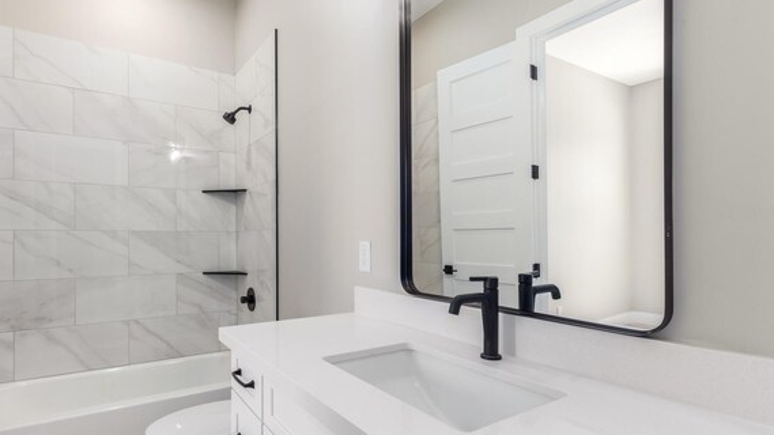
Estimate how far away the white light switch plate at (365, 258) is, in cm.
149.1
